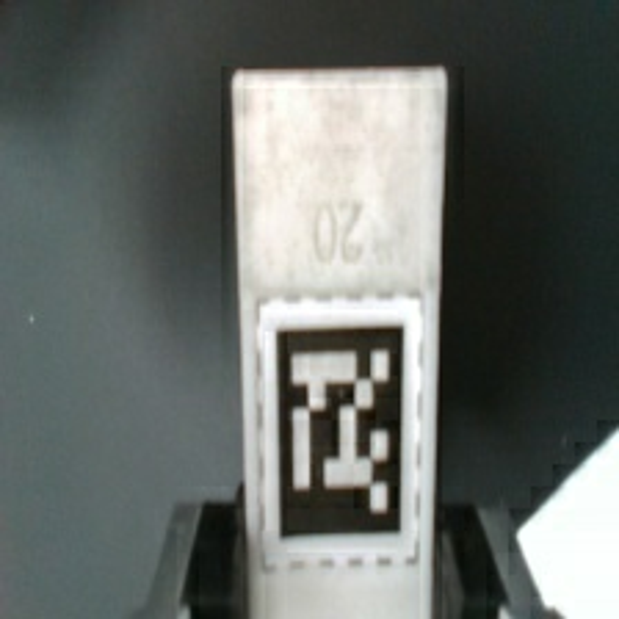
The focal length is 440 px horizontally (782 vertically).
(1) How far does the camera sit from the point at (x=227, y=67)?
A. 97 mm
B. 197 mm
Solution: A
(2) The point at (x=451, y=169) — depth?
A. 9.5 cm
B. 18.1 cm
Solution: A
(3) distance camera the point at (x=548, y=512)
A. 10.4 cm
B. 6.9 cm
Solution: A
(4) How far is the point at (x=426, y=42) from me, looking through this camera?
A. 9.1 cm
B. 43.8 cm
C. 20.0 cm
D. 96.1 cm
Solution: A
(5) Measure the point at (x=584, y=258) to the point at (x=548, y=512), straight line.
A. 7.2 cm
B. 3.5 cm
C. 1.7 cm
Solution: B
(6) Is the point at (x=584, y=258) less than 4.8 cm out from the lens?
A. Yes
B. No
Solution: B
